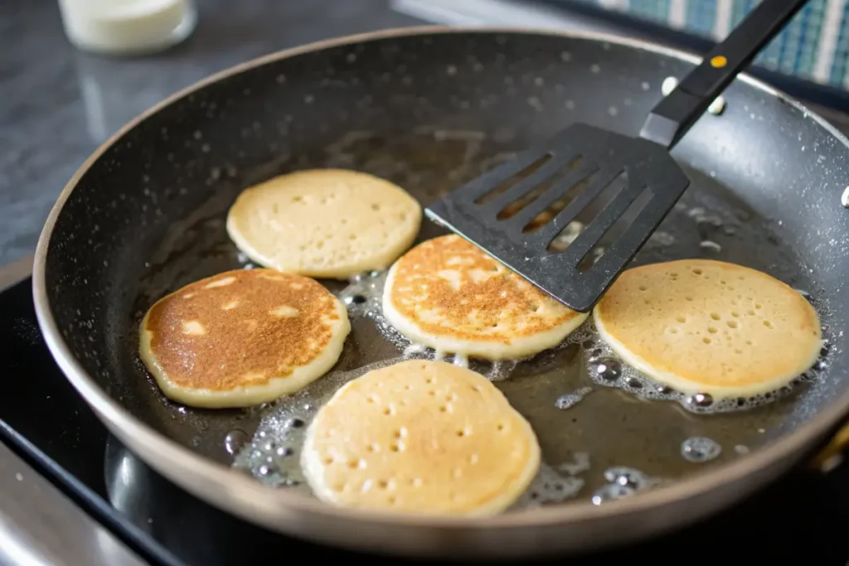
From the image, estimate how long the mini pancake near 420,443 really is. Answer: Around 0.075 meters.
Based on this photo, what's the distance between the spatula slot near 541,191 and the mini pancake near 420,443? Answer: Around 0.161 meters.
